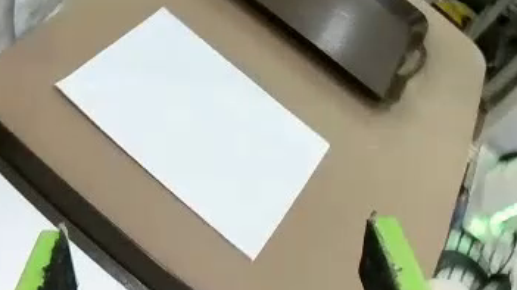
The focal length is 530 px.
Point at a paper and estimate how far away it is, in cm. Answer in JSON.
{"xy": [217, 142], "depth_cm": 63.2}
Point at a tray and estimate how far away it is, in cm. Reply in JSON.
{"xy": [348, 18], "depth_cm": 87.3}
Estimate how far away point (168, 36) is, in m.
0.71
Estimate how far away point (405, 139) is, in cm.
75.4
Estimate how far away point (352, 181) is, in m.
0.67
